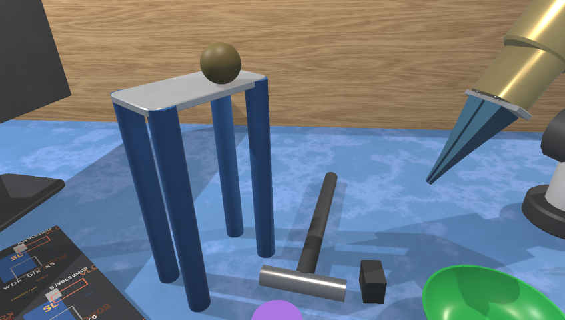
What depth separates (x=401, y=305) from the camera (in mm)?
423

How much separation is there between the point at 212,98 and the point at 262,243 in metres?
0.235

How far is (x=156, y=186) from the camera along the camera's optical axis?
0.400 metres

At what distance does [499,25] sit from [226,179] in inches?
28.11

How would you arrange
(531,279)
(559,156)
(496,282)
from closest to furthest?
(496,282)
(531,279)
(559,156)

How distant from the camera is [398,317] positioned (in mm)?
409

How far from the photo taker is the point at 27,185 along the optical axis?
0.679 meters

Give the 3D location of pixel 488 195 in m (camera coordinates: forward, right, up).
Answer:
(0.628, 0.379, -0.065)

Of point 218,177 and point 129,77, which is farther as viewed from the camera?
point 129,77

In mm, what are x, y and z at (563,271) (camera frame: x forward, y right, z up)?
(466, 383, -151)

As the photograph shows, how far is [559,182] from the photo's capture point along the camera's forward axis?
0.525 metres

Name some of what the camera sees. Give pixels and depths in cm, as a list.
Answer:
- hammer [310, 257]: 46.5 cm
- block [372, 282]: 41.1 cm
- ball [220, 63]: 33.9 cm

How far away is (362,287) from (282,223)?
7.09 inches

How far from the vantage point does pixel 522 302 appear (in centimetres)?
40.1

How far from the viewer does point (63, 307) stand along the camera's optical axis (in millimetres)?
363

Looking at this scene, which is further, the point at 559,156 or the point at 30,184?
the point at 30,184

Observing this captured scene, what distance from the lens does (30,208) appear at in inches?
24.21

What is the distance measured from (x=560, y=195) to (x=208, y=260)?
54.2 centimetres
